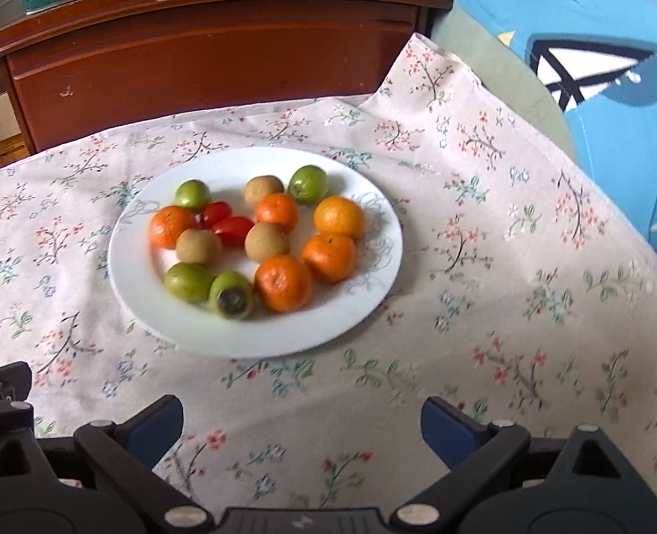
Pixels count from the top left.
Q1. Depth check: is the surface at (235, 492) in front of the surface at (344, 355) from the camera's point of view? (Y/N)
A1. Y

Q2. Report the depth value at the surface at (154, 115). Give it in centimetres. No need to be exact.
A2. Approximately 37 cm.

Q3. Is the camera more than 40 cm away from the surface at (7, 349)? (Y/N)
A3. N

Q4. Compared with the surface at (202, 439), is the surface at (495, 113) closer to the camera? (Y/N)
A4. N

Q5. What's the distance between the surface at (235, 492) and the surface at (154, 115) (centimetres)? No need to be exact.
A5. roughly 37 cm

